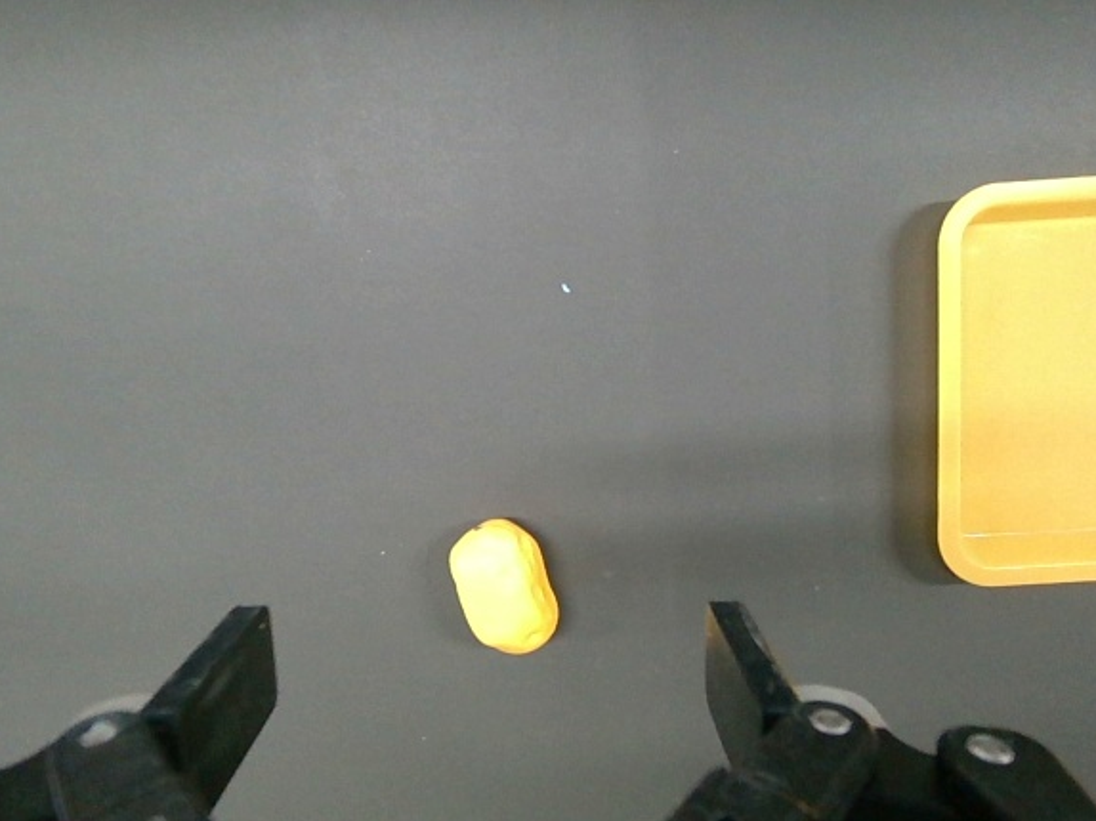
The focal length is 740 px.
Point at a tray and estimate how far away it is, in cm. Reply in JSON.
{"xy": [1049, 382], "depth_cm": 49.6}
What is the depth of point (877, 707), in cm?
53.4
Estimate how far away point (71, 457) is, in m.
0.52
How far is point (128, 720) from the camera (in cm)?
10.9
